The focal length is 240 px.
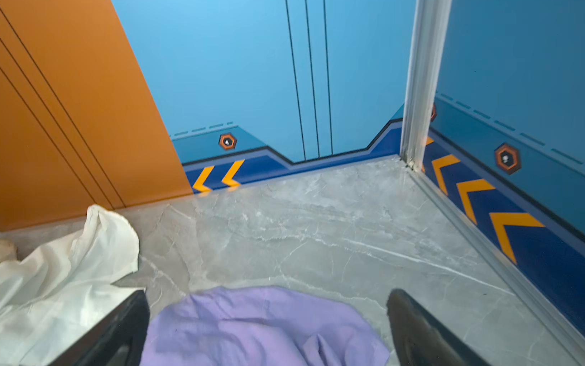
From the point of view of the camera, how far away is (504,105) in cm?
40.5

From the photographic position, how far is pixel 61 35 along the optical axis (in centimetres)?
40.8

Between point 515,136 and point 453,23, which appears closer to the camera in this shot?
point 515,136

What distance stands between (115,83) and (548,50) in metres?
0.727

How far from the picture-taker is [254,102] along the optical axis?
546mm

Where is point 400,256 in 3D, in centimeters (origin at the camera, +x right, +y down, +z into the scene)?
(17.5, 11.1, 43.0)

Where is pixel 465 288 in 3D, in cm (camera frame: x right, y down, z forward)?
(24.3, 13.8, 38.4)

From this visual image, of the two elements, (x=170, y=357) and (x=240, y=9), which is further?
(x=240, y=9)

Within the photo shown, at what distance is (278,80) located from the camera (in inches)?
20.73

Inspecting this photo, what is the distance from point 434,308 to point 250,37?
0.531 meters

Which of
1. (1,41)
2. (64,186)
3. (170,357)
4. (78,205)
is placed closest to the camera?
(170,357)

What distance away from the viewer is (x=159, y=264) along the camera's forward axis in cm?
47.1

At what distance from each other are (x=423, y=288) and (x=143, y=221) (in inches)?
23.37

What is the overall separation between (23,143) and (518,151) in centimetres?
99.8

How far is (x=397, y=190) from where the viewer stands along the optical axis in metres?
0.546

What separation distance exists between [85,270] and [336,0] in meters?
0.709

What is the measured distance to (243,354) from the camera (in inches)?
13.38

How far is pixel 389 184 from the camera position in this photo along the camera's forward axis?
1.853ft

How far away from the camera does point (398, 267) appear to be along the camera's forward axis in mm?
417

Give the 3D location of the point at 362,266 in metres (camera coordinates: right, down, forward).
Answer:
(0.112, 0.127, 0.426)

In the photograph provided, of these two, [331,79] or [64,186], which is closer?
[331,79]

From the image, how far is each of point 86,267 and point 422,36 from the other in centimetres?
81.3

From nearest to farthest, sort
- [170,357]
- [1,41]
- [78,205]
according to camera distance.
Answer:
[170,357], [1,41], [78,205]
